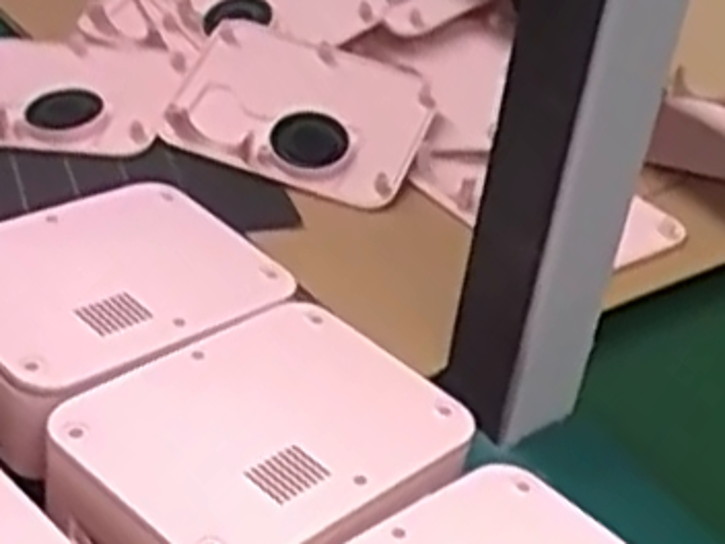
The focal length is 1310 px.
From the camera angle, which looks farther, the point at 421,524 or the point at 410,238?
the point at 410,238

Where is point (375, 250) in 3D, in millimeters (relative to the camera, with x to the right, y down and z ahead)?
(6, -10, 616)

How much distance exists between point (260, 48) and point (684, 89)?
0.820 feet

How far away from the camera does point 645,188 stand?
2.239ft

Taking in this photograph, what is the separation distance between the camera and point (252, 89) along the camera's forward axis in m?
0.67

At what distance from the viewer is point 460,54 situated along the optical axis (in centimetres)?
71.5

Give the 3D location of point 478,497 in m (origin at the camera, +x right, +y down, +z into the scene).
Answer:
(0.039, 0.075, 0.435)

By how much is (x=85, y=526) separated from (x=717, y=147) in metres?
0.42

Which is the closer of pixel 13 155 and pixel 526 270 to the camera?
pixel 526 270

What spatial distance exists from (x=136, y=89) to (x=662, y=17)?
0.32 metres

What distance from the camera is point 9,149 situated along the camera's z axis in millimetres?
657

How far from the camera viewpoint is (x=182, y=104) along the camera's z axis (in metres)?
0.65

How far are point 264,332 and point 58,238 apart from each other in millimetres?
97

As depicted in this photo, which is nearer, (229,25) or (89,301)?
(89,301)

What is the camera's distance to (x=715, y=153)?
0.71 m

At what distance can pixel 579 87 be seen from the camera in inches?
16.79

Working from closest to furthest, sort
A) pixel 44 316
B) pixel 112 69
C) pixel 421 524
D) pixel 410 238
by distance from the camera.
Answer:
pixel 421 524, pixel 44 316, pixel 410 238, pixel 112 69

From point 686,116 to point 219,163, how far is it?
26.4 centimetres

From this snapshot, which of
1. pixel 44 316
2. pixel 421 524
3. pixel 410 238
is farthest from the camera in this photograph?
pixel 410 238

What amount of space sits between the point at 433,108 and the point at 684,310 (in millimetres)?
162

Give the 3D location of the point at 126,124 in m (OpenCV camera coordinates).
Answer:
(-0.116, -0.073, 0.648)

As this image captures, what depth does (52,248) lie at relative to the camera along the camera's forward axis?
51.2 centimetres

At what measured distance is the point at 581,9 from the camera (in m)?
0.41
